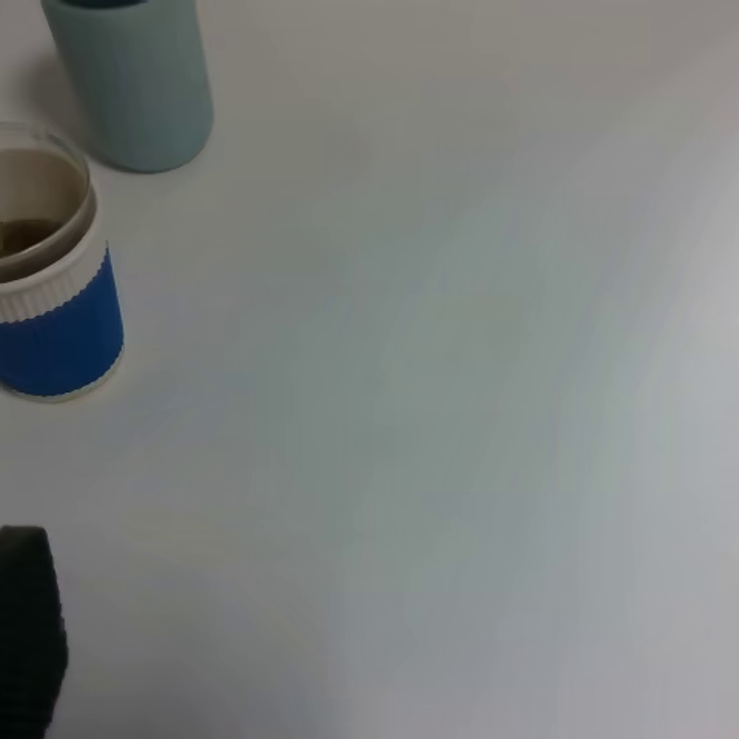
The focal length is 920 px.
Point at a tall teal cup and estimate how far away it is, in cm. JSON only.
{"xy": [130, 76], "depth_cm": 40.8}
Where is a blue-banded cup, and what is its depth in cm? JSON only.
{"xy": [30, 293], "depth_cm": 31.5}
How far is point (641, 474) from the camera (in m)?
0.380
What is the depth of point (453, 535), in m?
0.360
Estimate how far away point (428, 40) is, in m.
0.559
